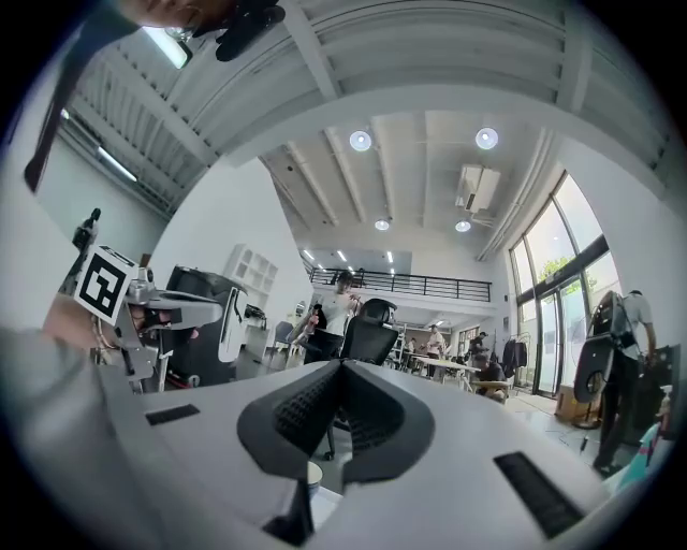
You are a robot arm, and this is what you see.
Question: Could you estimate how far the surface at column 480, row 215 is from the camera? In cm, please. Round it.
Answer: 472

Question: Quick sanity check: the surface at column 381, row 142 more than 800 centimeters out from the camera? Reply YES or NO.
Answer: NO

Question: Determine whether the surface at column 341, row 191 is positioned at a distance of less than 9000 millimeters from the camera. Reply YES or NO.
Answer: YES

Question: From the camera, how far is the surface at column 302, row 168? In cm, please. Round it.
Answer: 537

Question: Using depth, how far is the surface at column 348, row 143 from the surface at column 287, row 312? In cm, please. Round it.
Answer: 575

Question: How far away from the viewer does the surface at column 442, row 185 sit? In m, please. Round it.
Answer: 4.75

